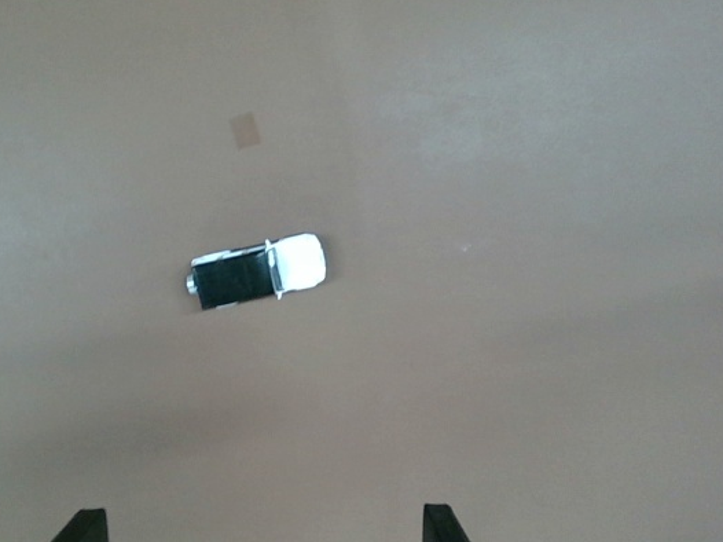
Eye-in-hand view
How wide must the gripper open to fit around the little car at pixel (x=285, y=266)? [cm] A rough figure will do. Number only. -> 5
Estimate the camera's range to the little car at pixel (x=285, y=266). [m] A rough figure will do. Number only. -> 0.52
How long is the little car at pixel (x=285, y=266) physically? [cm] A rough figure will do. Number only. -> 14
